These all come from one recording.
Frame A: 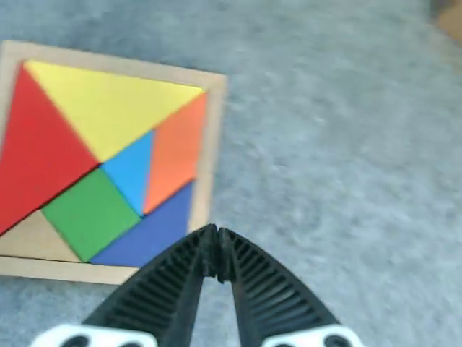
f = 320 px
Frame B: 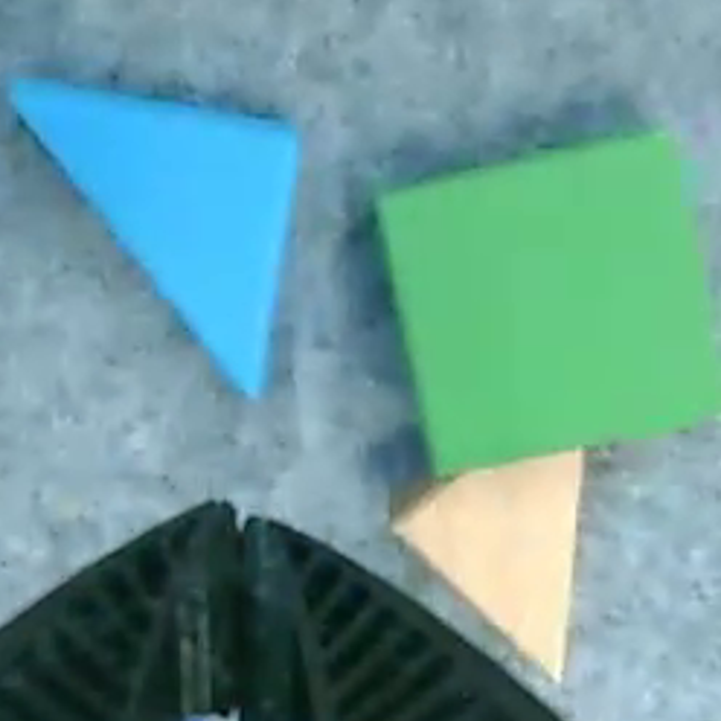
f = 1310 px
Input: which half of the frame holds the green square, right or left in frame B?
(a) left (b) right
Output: (b)
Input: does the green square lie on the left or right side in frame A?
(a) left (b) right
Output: (a)
